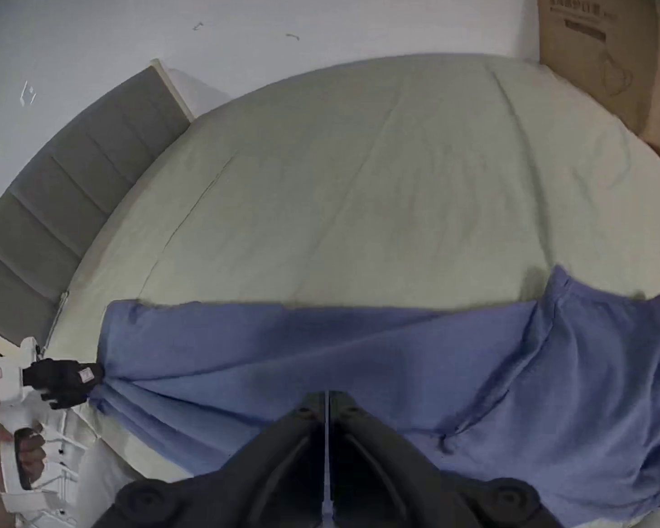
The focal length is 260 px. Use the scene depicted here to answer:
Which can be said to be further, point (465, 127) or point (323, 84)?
point (323, 84)

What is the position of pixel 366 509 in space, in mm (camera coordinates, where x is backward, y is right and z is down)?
(-57, 13, 78)

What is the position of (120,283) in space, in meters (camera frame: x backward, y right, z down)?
(-0.340, -0.353, 0.023)

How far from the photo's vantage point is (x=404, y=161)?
0.942 feet

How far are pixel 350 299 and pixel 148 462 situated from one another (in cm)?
25.5

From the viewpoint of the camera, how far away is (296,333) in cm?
19.4

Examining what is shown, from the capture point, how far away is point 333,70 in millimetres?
713

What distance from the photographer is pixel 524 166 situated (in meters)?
0.23

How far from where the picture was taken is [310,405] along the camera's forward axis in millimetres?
89

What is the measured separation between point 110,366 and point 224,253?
0.22 meters

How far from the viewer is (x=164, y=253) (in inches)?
13.04

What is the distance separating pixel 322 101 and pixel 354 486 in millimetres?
621

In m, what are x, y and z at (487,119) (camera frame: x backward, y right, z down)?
(-0.312, 0.239, -0.227)

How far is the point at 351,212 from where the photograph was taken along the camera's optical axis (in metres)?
0.26

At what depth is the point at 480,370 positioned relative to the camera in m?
0.14

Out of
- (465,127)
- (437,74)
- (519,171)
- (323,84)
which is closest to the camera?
(519,171)

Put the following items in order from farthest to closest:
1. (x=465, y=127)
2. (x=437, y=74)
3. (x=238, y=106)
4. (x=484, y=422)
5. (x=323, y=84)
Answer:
1. (x=238, y=106)
2. (x=323, y=84)
3. (x=437, y=74)
4. (x=465, y=127)
5. (x=484, y=422)

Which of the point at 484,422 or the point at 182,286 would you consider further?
the point at 182,286

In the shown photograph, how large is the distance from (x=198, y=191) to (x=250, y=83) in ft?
2.57

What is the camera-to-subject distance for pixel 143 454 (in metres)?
0.16

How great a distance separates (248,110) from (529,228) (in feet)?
2.55

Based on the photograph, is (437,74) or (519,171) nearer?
(519,171)

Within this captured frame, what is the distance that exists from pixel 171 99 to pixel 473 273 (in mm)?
1282
